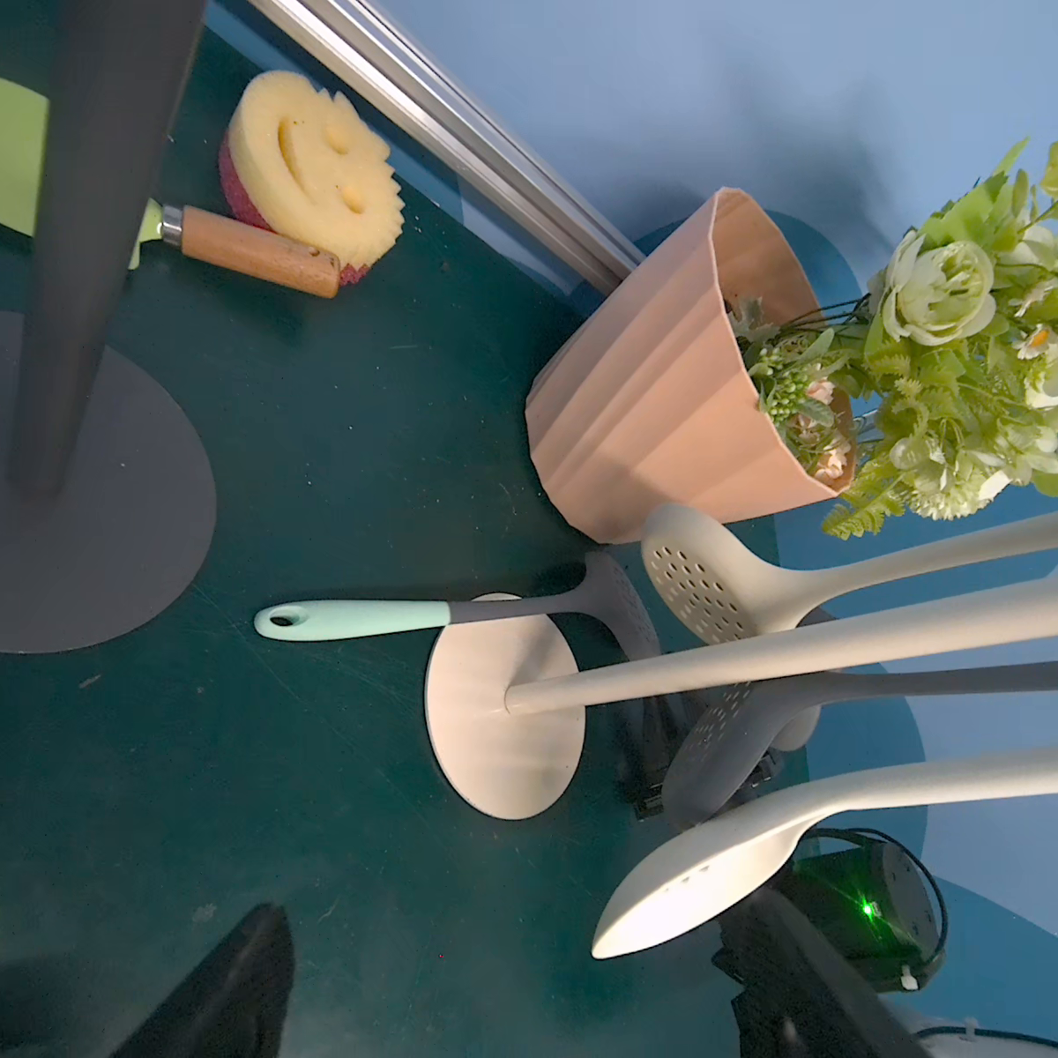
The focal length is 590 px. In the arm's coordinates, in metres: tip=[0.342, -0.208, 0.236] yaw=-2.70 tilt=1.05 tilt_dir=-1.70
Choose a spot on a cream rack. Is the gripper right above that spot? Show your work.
Cream rack: pixel (498, 742)
Spot straight below the gripper: (154, 850)
Offset right in the image ≈ 0.185 m
Offset up in the image ≈ 0.051 m
Image right, in the arm's axes = (cos(yaw), sin(yaw)) = (cos(-2.70), sin(-2.70)) = (-0.904, -0.427)
Image up, in the arm's axes = (-sin(yaw), cos(yaw)) = (0.427, -0.904)
Move = offset right * image right + offset up * image up = 0.185 * (-0.904, -0.427) + 0.051 * (0.427, -0.904) = (-0.145, -0.125) m
New position = tip + move = (0.342, -0.208) + (-0.145, -0.125) = (0.197, -0.333) m
Length of the move = sqrt((-0.145)^2 + (-0.125)^2) = 0.191 m
Lined up (within 0.02 m)? 0.191 >= 0.02, so no
